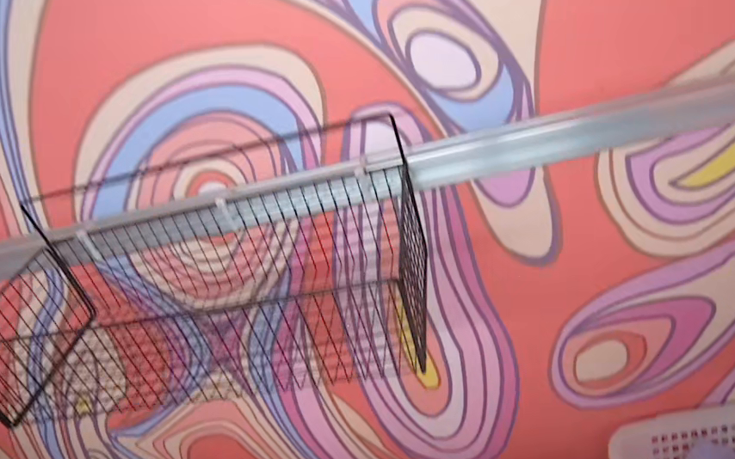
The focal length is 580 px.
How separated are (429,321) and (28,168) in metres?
0.442

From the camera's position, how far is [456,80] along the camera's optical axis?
520mm

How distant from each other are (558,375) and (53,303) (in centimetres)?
58.9

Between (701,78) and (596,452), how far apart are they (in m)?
0.426

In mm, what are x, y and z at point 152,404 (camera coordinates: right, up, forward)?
(-273, -212, 744)

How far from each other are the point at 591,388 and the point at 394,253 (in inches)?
10.88

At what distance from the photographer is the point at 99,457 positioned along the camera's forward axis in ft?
2.625

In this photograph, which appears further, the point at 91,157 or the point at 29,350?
the point at 29,350

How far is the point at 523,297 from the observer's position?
0.607 metres

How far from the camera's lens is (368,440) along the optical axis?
725mm

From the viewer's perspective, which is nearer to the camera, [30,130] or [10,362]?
[30,130]

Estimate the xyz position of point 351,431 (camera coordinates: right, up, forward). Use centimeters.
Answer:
(-2.0, -24.2, 72.2)

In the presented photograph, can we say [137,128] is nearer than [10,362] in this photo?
Yes

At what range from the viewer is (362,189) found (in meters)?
0.527

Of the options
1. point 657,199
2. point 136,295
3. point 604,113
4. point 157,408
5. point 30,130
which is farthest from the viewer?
point 157,408

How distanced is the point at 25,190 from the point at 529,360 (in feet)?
1.865

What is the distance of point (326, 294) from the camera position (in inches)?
24.61

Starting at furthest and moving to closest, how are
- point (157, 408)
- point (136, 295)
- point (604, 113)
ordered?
point (157, 408), point (136, 295), point (604, 113)

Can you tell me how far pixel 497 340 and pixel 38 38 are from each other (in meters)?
0.529

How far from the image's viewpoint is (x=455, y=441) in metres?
0.705

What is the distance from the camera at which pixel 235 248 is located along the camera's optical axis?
2.053ft

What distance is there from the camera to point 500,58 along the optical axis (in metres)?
0.506

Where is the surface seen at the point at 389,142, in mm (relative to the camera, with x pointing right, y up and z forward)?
(21, 75, 555)
